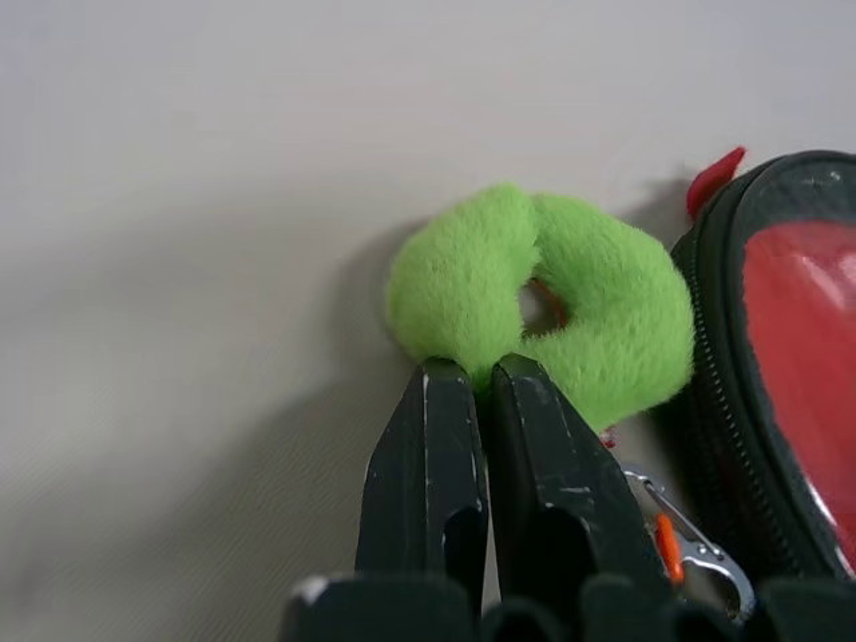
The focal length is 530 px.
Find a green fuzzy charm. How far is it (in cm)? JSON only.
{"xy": [619, 357], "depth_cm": 9.7}
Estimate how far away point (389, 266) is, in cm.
12.0
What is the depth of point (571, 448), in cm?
6.7
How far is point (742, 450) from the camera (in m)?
0.101
